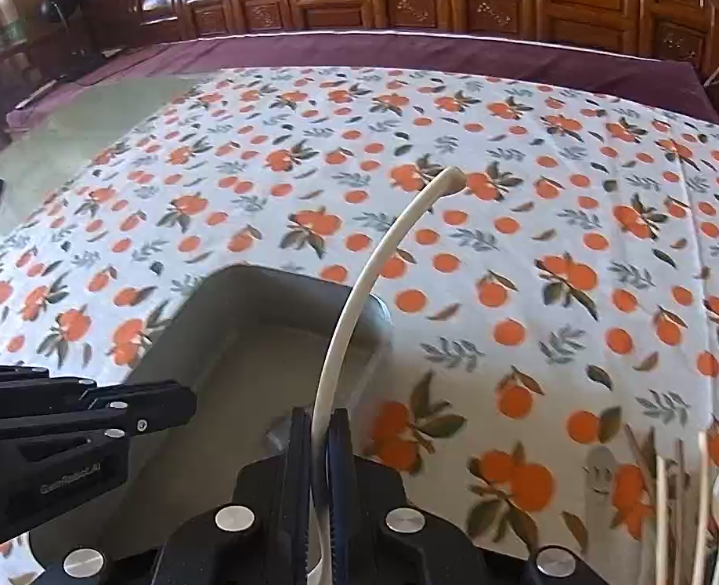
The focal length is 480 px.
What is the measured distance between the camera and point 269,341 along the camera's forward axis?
1.015 feet

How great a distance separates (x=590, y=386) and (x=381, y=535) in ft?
0.754

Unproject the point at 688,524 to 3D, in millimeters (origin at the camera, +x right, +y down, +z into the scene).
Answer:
(179, 120, 191)

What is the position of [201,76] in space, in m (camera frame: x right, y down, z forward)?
(-0.263, -0.373, 0.737)

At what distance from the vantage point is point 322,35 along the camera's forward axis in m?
1.181

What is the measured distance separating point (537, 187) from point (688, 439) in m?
0.253

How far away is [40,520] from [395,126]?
490mm

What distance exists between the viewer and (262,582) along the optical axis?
0.214 feet

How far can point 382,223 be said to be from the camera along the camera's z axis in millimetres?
387

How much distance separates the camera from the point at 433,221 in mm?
382

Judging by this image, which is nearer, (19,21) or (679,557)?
(679,557)

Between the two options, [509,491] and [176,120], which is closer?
[509,491]

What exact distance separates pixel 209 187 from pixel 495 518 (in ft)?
1.296

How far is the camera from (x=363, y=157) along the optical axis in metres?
0.464

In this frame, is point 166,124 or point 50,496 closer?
point 50,496

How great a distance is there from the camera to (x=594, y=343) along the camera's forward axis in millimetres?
282

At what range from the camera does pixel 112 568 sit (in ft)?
0.199

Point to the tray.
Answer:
(243,371)
